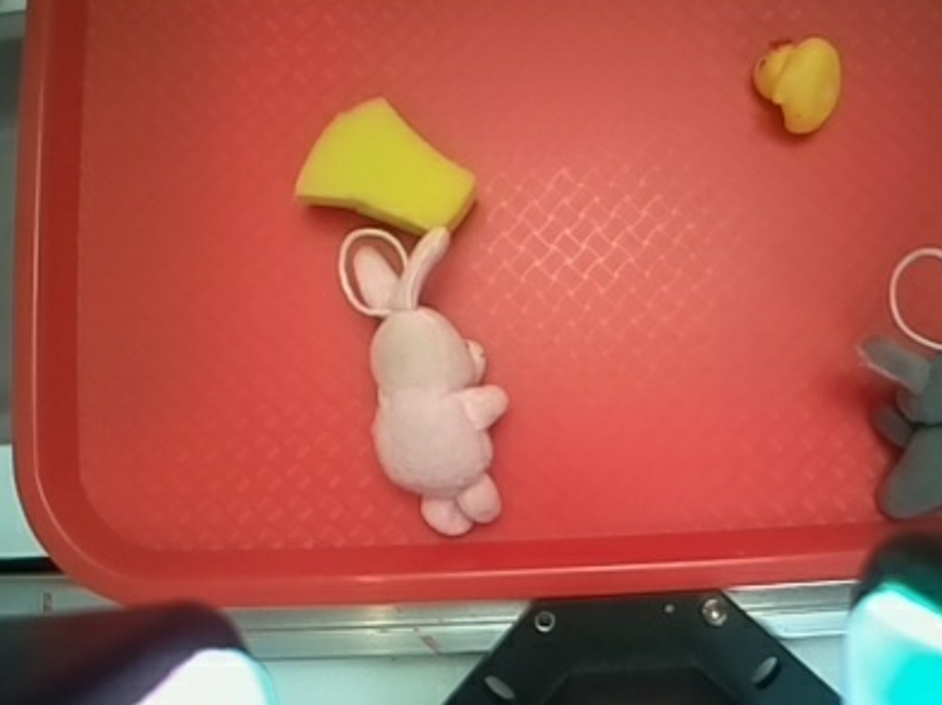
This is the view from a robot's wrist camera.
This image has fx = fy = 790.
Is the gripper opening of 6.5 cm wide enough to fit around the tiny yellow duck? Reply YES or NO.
YES
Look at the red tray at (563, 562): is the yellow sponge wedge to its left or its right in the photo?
left
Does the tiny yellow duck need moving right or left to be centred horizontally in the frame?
left
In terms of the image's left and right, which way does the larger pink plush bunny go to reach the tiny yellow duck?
right
